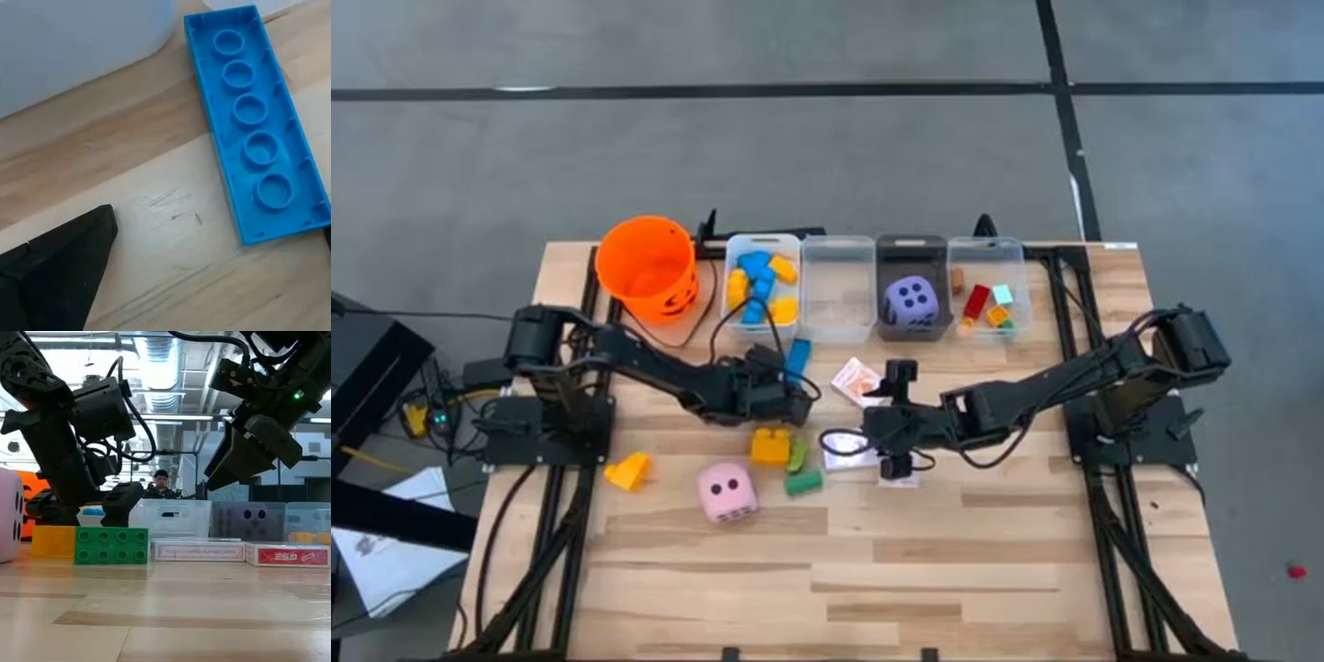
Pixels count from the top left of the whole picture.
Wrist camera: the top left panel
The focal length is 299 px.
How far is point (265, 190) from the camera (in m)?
0.097
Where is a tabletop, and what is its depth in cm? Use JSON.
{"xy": [129, 175], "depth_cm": 10.0}
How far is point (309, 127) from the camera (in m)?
0.105
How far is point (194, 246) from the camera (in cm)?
9.4
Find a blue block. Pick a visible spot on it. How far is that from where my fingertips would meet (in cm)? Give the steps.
Where the fingertips would meet: pixel (223, 220), depth ≈ 11.0 cm
Blue block: pixel (255, 175), depth ≈ 9.9 cm
Forward = object depth − fingertip depth = 9.9 − 11.0 = -1.1 cm
Right of the fingertips ≈ 0.9 cm
Down from the fingertips ≈ -1.7 cm
Straight-line distance = √(forward² + right² + down²) = √((-1.1)² + 0.9² + (-1.7)²) = 2.2 cm
